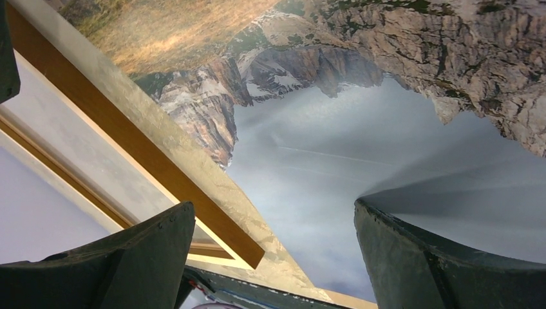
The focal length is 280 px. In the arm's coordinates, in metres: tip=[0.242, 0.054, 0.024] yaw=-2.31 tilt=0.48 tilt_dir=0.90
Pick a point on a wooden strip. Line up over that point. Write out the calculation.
Wooden strip: pixel (33, 46)
Where the gripper would land: (291, 180)
Gap right in the image ≈ -0.192 m
Gap up in the image ≈ 0.039 m
Image right, in the arm's axes = (cos(yaw), sin(yaw)) = (cos(-2.31), sin(-2.31)) = (-0.674, -0.739)
Image up, in the arm's axes = (-sin(yaw), cos(yaw)) = (0.739, -0.674)
Move = gap right * image right + gap up * image up = -0.192 * (-0.674, -0.739) + 0.039 * (0.739, -0.674) = (0.158, 0.116) m
Target = tip + move = (0.242, 0.054) + (0.158, 0.116) = (0.400, 0.170) m
Distance to move = sqrt(0.158^2 + 0.116^2) = 0.196 m
Lined up before the move (within 0.02 m)? 0.196 >= 0.02, so no
